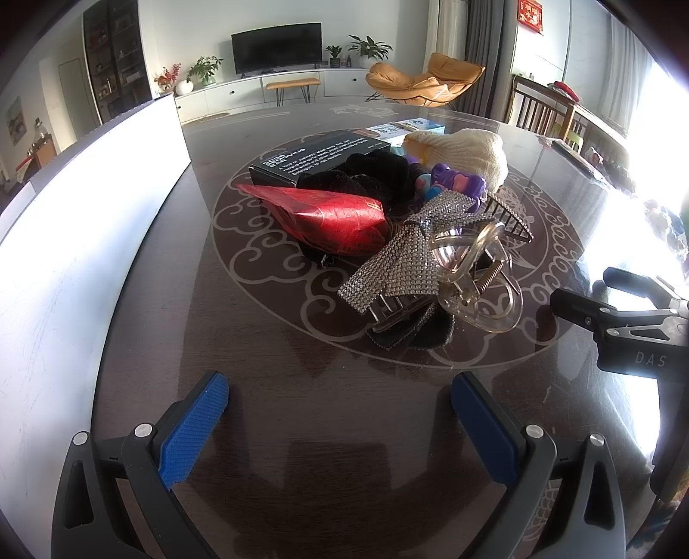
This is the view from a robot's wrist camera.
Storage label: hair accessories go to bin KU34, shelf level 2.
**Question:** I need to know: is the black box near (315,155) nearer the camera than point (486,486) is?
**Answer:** Nope

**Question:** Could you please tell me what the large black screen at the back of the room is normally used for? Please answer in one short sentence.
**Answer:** It is normally used for watching television.

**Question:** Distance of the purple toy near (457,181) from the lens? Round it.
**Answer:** 6 inches

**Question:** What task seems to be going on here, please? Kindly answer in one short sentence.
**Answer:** A gripper seems to be about to pick up or sort items from a pile on a table.

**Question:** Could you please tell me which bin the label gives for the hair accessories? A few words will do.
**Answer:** Bin KU34

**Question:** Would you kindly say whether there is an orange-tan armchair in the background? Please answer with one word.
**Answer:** Yes

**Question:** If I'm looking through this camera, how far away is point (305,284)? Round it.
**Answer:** 6 inches

